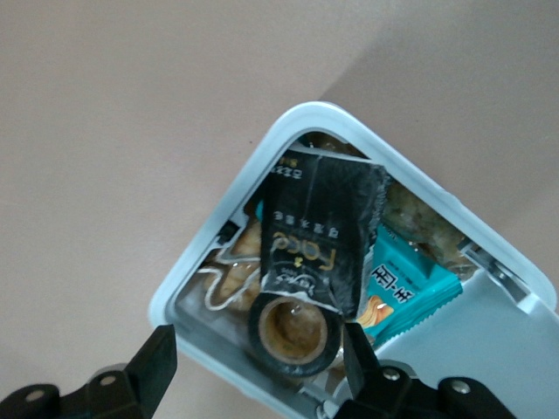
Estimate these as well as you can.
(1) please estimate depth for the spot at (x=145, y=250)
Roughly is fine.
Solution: Its depth is about 0.32 metres.
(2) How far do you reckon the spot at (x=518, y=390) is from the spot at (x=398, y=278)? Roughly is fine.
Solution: Best guess: 0.06 metres.
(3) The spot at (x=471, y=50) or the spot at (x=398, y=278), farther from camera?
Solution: I'd go with the spot at (x=471, y=50).
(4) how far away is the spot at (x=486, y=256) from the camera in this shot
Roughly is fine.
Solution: The depth is 0.15 metres.
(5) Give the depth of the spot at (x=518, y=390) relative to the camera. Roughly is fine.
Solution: Maybe 0.13 metres.
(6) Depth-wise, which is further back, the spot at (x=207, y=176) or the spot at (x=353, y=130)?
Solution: Looks like the spot at (x=207, y=176).
